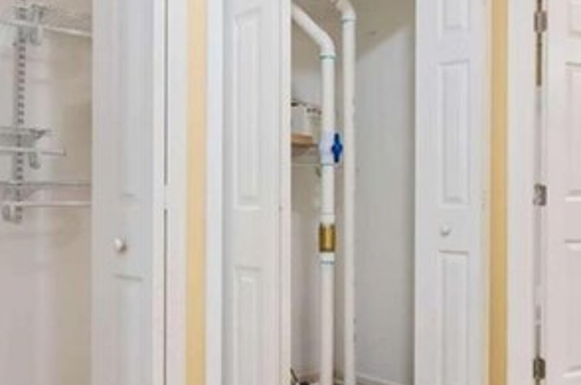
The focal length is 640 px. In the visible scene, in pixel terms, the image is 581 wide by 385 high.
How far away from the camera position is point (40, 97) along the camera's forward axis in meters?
2.74

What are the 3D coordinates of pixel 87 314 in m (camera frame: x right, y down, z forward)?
(-0.89, 0.55, 2.80)

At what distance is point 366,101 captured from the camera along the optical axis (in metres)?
3.63

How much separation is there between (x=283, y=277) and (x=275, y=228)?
156 mm

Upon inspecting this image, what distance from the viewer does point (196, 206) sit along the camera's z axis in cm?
205

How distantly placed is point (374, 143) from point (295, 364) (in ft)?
4.32

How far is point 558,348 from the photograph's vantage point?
2.76 meters

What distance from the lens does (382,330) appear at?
11.4 feet

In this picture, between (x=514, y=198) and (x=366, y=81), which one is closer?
(x=514, y=198)

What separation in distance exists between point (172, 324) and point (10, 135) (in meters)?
1.37

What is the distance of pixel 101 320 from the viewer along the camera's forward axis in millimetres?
1843

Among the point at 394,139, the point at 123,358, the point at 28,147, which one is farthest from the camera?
the point at 394,139

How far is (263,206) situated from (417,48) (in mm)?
1341

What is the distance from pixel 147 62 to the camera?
1.71 m

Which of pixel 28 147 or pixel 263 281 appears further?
pixel 28 147

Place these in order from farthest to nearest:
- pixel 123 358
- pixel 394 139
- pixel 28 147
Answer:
1. pixel 394 139
2. pixel 28 147
3. pixel 123 358

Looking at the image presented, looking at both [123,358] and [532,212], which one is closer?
[123,358]

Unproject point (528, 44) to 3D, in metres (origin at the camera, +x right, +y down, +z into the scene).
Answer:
(1.04, -0.64, 2.80)

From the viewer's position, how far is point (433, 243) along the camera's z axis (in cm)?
281

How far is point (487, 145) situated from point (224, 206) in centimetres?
124

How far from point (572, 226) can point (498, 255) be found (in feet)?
1.19

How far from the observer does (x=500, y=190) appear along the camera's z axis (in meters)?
2.80

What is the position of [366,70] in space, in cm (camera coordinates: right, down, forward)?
(43, -68, 363)
